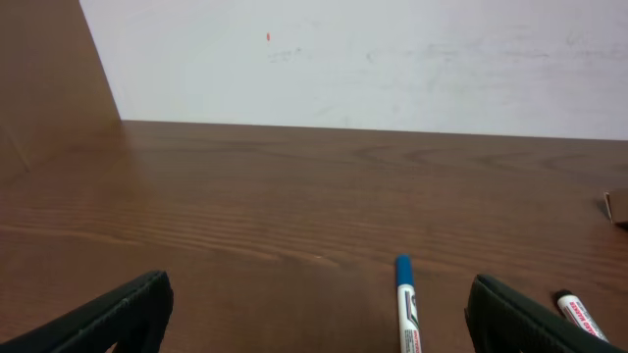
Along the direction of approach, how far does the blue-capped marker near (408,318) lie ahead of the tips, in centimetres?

~10.5 centimetres

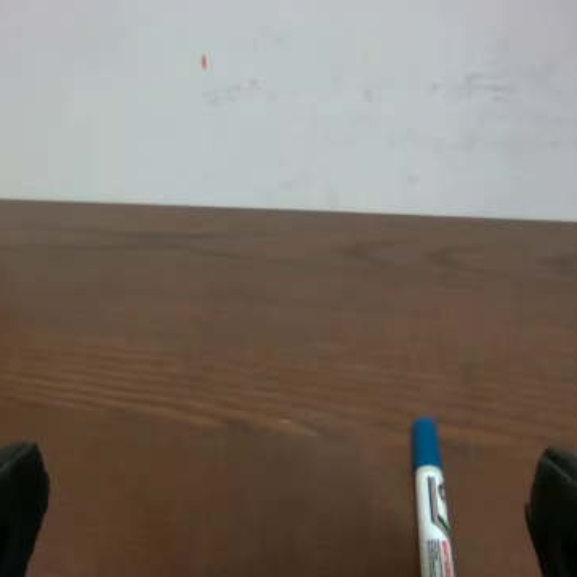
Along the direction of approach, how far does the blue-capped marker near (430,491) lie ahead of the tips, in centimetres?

~12.2 centimetres

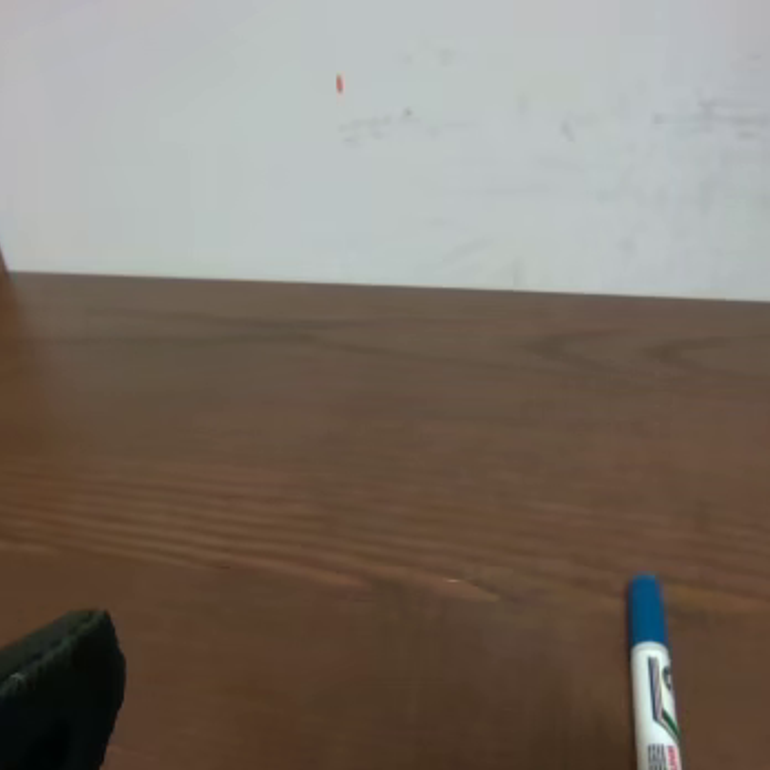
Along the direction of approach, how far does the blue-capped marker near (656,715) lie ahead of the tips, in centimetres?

~10.6 centimetres

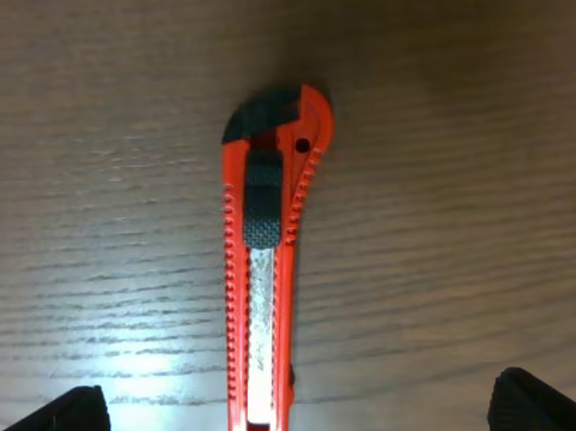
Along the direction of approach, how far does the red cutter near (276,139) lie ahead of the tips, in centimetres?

~8.6 centimetres

